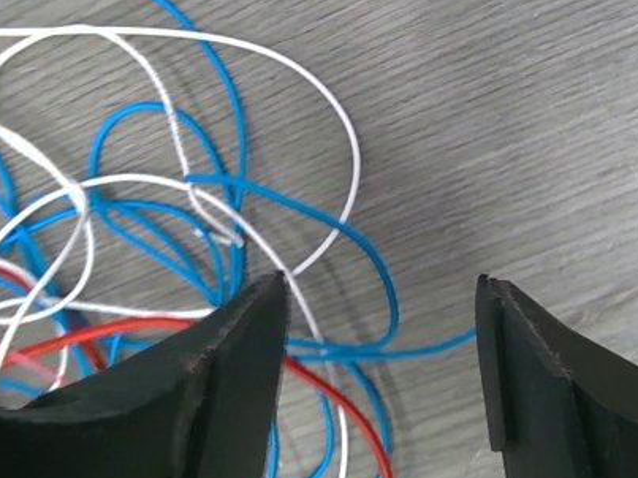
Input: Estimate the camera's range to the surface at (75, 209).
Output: about 7.9 inches
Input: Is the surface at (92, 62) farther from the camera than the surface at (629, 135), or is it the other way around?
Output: the surface at (92, 62)
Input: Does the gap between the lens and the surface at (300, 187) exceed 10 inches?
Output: no
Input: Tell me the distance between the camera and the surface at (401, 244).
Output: about 7.0 inches
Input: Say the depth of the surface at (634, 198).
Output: about 6.3 inches
